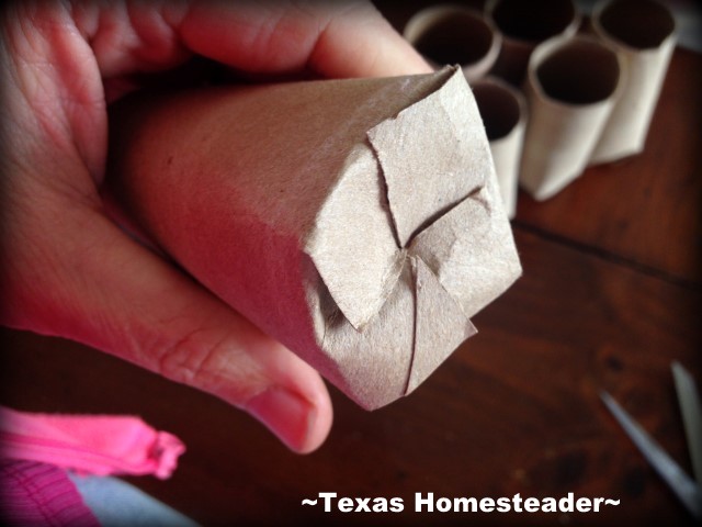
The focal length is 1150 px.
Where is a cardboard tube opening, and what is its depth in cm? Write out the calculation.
Location: (451, 36)
Edges: (406, 30), (493, 41)
Size in the image = √((493 − 406)² + (41 − 30)²) = 88 px
True size ≈ 4.1 cm
Distance = focal length × true size / size in the image = 1150 × 4.1 / 88 = 53.6 cm
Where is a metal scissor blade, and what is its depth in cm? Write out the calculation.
Location: (690, 415)
Edges: (679, 362), (701, 484)
Size in the image = √((701 − 679)² + (484 − 362)²) = 124 px
True size ≈ 5.3 cm
Distance = focal length × true size / size in the image = 1150 × 5.3 / 124 = 49.2 cm
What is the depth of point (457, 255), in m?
0.344
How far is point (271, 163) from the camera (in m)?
0.344
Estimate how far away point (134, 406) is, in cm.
49.2
